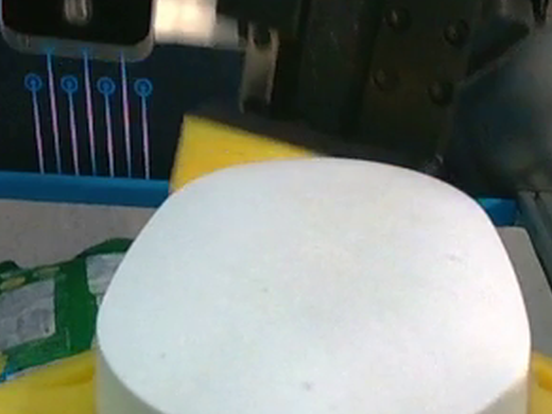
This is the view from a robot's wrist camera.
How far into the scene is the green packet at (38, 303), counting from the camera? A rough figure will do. 492 millimeters
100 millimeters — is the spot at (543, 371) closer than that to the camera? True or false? true
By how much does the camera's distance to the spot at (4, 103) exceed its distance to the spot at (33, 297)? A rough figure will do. 232 millimeters
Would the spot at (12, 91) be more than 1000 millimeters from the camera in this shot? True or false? false
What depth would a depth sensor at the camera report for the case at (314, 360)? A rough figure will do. 60 millimeters
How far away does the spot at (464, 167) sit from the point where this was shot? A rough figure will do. 700 millimeters
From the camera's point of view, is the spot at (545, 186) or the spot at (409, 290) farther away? the spot at (545, 186)
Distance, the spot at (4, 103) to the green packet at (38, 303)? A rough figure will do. 312 millimeters
